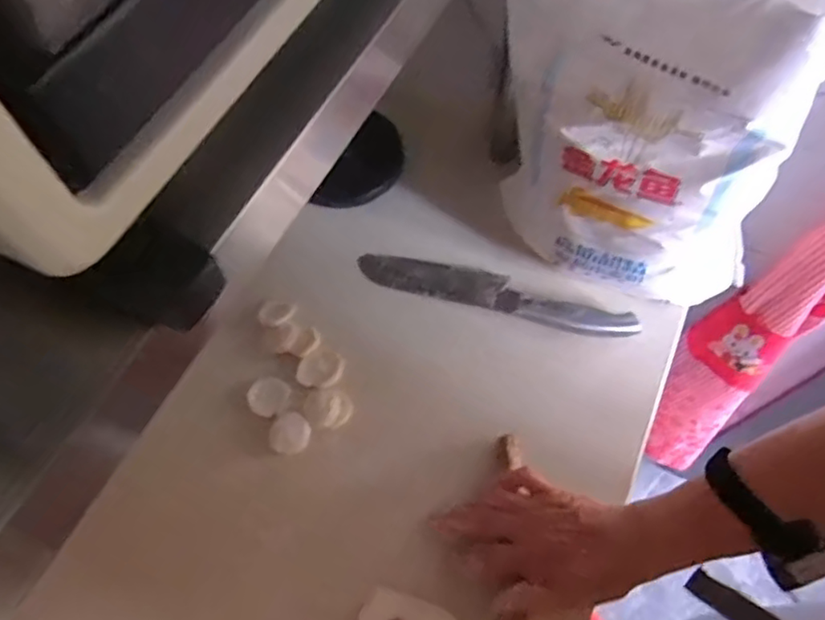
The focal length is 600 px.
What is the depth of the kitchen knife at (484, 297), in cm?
64.1
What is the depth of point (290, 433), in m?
0.562
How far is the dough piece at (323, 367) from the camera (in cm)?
59.6
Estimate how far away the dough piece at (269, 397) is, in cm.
59.2
